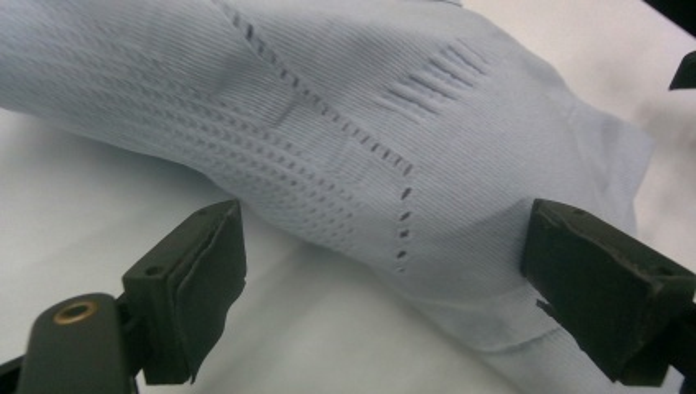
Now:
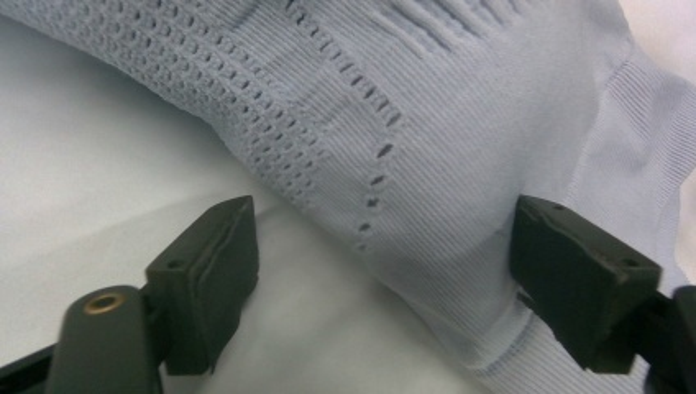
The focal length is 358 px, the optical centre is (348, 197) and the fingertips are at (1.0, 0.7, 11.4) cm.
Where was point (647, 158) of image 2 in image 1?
[608, 180]
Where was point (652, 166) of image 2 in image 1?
[613, 187]
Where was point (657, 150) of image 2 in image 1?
[612, 174]
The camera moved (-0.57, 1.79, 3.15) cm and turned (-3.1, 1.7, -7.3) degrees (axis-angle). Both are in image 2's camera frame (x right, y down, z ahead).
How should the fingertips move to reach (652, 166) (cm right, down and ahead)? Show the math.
Match in image 1: (613, 187)
Lens distortion: small
Without the rotation = (613, 187) rotated by (3.1, -1.7, 7.3) degrees = (597, 200)
Shift in x = 597 - 652 = -55 px
Pixels from centre = 597 - 348 = 249 px
Depth = (focal length * move right - pixels from centre * move ahead) / shift = (358 * (-0.57) - 249 * 3.15) / (-55) = (-204.06 - 784.35) / (-55) = -988.41 / (-55) = 18.0 cm
Right of the camera: about 15.5 cm
Down from the camera: about -1.6 cm
Offset = (right, down, depth) - fingertips = (15.5, -1.6, 18.0) - (1.0, 0.7, 11.4) = (14.5, -2.3, 6.6) cm
Between the fingers? no
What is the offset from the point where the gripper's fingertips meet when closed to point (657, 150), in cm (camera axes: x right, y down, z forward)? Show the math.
Match in image 1: (612, 174)
Lens distortion: small
Without the rotation = (612, 174) rotated by (3.1, -1.7, 7.3) degrees = (599, 188)
Shift in x = 599 - 657 = -58 px
Pixels from centre = 599 - 348 = 251 px
Depth = (focal length * move right - pixels from centre * move ahead) / shift = (358 * (-0.57) - 251 * 3.15) / (-58) = (-204.06 - 790.65) / (-58) = -994.71 / (-58) = 17.2 cm
Right of the camera: about 15.1 cm
Down from the camera: about -2.3 cm
Offset = (right, down, depth) - fingertips = (15.1, -2.3, 17.2) - (1.0, 0.7, 11.4) = (14.1, -3.0, 5.8) cm
Between the fingers? no
